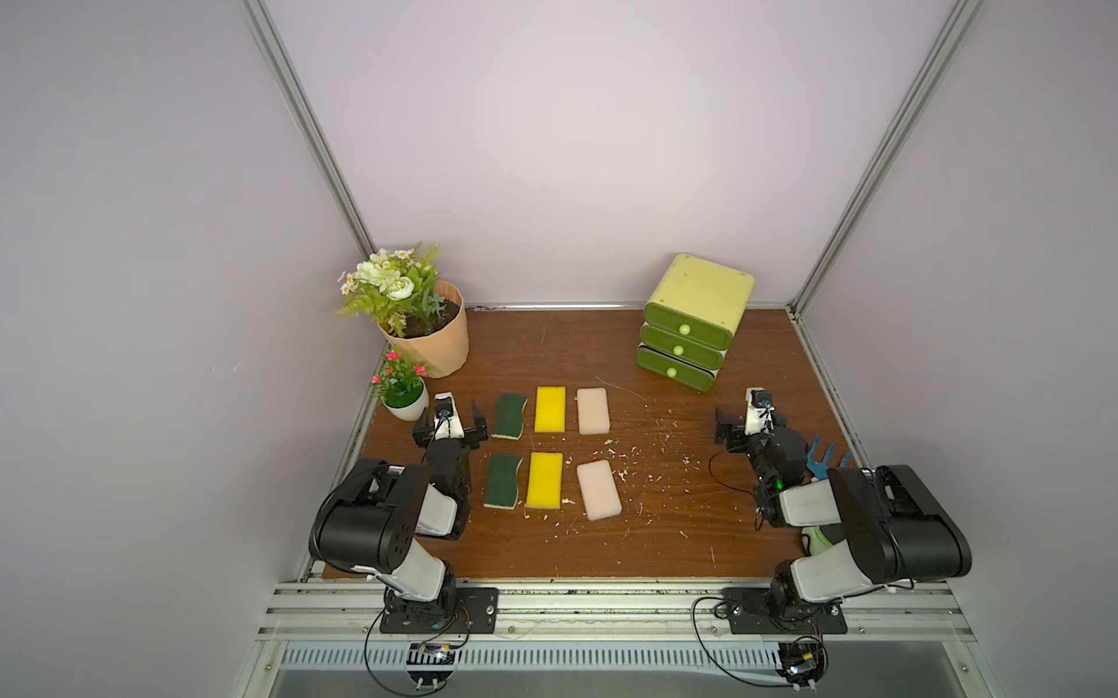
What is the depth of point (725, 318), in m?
0.909
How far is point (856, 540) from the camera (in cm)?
48.2
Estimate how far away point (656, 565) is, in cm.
80.0
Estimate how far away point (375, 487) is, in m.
0.544
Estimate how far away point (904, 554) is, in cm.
43.8
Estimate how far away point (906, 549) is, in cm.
43.9
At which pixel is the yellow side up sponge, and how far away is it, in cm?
(551, 402), 101.6 cm
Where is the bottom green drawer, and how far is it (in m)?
(676, 370), 1.031 m
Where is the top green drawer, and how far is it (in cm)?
(676, 321), 92.7 cm
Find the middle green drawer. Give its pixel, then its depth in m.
(668, 344), 0.975 m
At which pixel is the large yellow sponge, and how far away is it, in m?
(545, 475), 0.902 m
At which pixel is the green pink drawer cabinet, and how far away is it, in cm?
(692, 316), 91.5 cm
